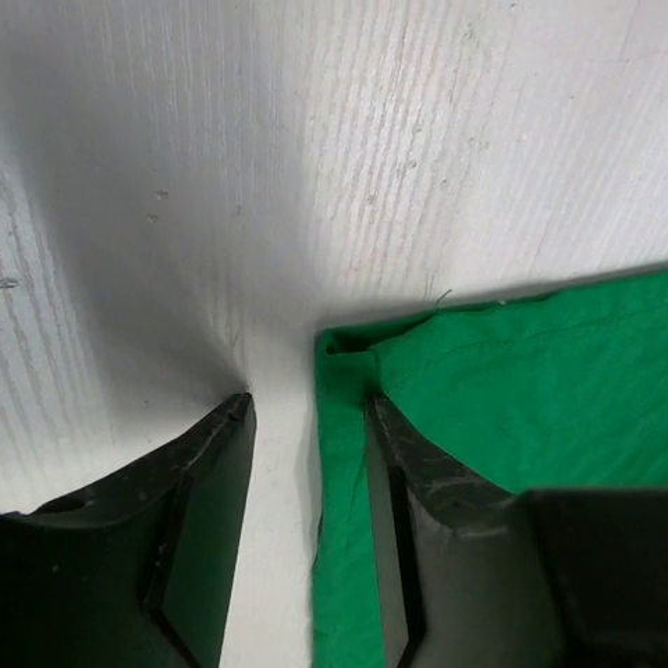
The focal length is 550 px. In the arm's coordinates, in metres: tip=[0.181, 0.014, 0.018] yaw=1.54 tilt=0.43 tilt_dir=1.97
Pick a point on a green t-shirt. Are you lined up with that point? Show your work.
Green t-shirt: at (558, 376)
Where the gripper would land: (297, 385)
Error right in the picture ≈ 0.096 m
Error up in the picture ≈ -0.026 m
Picture right, in the arm's axes = (cos(yaw), sin(yaw)) = (cos(1.54), sin(1.54)) = (0.031, 1.000)
Picture up, in the arm's axes = (-sin(yaw), cos(yaw)) = (-1.000, 0.031)
Move = error right × picture right + error up × picture up = 0.096 × (0.031, 1.000) + (-0.026) × (-1.000, 0.031) = (0.029, 0.095) m
New position = tip + move = (0.181, 0.014) + (0.029, 0.095) = (0.210, 0.109) m
Distance to move = √(0.029² + 0.095²) = 0.099 m
Lined up (within 0.02 m)? 0.099 ≥ 0.02, so no
